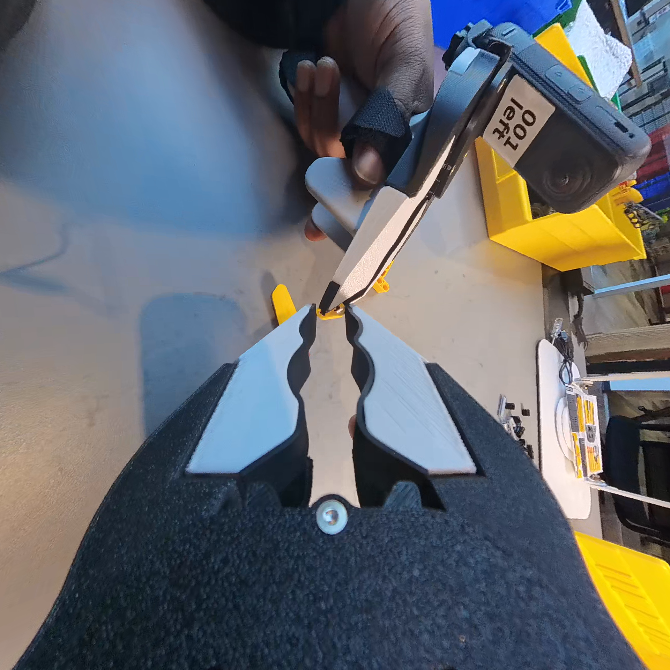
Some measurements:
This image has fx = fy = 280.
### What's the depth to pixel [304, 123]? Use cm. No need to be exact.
About 18 cm.

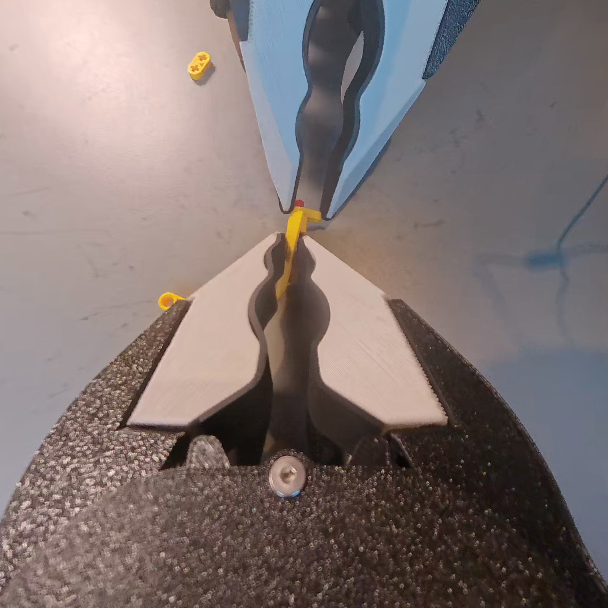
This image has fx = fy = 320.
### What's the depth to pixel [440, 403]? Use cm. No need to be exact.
About 7 cm.

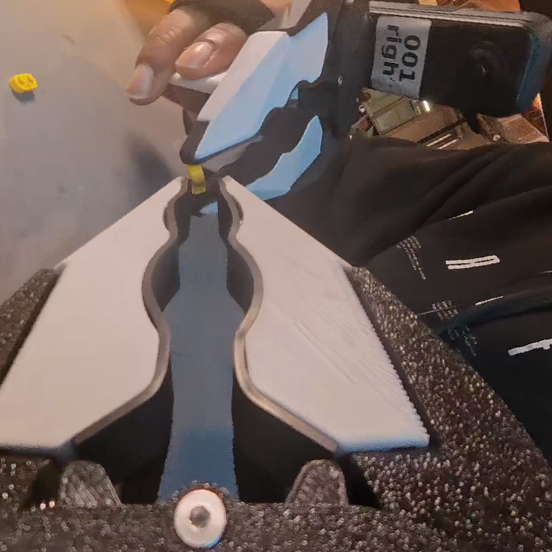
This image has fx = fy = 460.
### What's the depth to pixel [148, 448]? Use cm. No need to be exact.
About 7 cm.

